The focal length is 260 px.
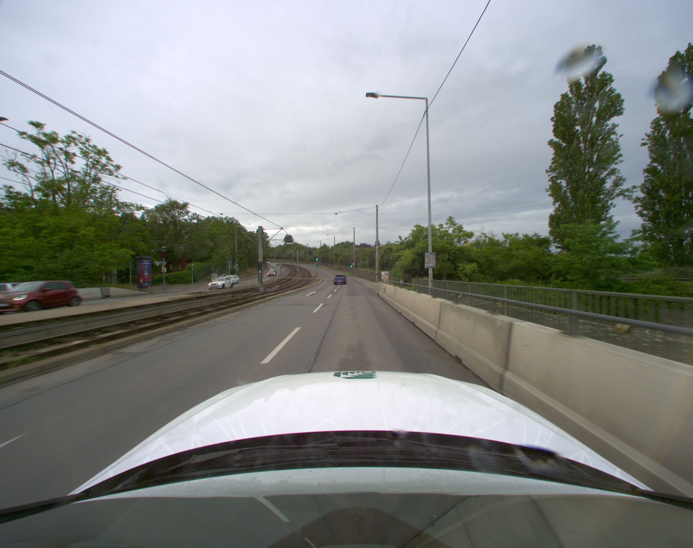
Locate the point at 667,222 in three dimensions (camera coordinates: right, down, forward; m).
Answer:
(36.42, -5.72, 29.89)

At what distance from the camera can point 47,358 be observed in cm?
493

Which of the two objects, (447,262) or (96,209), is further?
(96,209)

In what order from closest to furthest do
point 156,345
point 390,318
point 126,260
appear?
1. point 156,345
2. point 390,318
3. point 126,260

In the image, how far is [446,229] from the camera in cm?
2219

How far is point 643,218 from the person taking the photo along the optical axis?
31614 mm

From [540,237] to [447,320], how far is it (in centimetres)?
3117

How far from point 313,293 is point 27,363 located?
15.5 m

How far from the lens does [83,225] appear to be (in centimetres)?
2346

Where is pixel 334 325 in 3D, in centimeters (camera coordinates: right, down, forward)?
(-48, 153, 756)

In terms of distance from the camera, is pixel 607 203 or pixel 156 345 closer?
pixel 156 345

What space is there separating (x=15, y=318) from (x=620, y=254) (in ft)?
123

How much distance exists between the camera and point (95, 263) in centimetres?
2706

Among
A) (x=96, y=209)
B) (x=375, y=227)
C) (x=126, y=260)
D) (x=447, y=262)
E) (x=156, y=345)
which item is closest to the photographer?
(x=156, y=345)

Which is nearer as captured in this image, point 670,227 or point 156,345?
point 156,345

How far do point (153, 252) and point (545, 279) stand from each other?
63.0 metres

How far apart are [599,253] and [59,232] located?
152 feet

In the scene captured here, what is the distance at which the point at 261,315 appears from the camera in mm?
9502

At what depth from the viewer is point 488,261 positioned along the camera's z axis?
84.9ft

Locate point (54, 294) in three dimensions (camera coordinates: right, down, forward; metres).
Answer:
(-14.94, 1.10, 13.06)

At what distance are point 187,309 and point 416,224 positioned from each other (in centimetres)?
1891

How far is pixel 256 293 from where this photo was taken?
2294 centimetres

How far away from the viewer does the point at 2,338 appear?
617 centimetres
